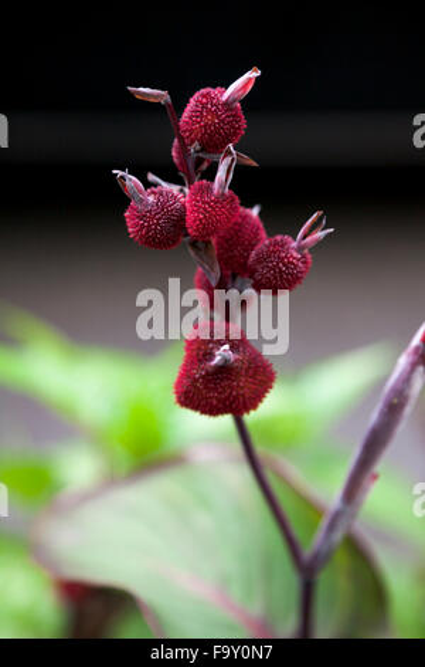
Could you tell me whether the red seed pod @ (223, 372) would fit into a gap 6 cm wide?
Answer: yes
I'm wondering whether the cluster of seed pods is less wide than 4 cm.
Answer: no
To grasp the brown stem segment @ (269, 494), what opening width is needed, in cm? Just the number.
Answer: 0.3
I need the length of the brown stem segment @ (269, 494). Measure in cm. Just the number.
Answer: 5.3
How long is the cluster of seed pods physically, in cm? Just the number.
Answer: 9.0
